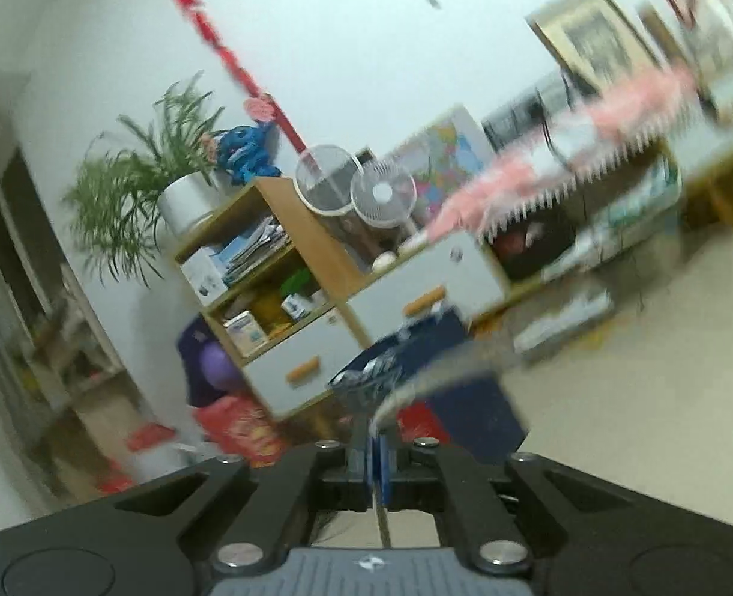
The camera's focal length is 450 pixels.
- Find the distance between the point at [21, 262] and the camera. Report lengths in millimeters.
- ~2051 millimeters
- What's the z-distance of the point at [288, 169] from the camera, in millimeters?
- ~1419 millimeters
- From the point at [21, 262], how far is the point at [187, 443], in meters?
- ~1.587 meters
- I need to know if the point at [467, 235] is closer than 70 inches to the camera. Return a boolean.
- True
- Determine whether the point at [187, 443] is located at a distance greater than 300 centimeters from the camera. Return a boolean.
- False
